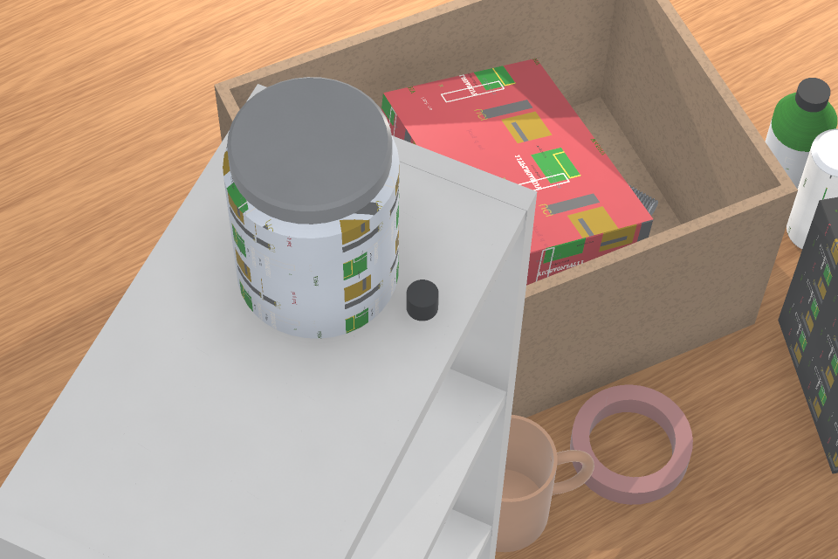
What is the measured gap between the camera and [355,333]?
0.992 meters

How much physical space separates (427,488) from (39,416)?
0.616m

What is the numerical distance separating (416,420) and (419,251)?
10.3 centimetres

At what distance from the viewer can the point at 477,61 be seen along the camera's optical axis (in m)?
1.734

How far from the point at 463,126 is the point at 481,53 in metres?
0.116

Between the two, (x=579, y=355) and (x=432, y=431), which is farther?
(x=579, y=355)

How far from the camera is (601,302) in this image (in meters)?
1.567

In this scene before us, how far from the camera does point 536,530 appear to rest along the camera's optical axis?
161.0 centimetres

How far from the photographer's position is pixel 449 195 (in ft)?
3.406

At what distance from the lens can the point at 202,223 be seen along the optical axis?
1.027 metres

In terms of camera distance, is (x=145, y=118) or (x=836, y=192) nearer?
(x=836, y=192)

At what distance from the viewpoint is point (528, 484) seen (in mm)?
1653

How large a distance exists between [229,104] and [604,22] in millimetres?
390

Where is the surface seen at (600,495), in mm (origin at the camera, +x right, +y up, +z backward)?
(159, -190, -1652)

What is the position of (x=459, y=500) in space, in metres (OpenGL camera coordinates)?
(0.030, -0.162, -1.381)

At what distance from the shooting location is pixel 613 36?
178.8cm

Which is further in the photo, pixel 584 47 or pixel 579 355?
pixel 584 47
